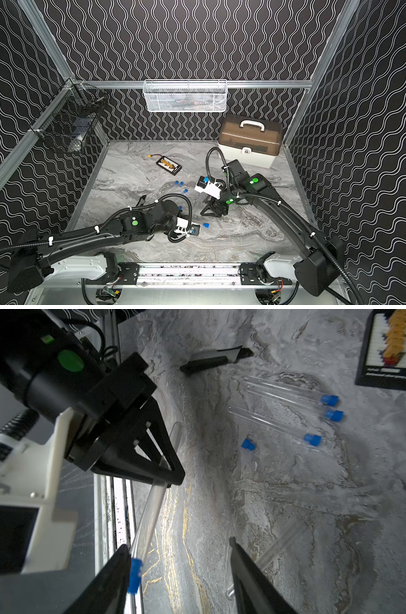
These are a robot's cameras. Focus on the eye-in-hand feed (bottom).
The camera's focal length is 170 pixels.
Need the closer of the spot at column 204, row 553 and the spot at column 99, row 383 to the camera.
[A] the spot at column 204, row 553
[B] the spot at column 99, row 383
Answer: B
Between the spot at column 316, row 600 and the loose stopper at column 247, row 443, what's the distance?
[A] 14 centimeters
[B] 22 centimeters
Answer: B
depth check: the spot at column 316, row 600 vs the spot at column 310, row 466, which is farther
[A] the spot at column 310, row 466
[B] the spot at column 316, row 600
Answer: A
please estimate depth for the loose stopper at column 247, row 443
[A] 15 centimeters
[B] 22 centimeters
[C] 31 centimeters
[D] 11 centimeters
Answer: C
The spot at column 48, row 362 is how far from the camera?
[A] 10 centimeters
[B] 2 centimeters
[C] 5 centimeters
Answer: A
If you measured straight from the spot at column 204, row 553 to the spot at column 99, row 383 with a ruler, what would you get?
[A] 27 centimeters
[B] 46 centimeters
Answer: A
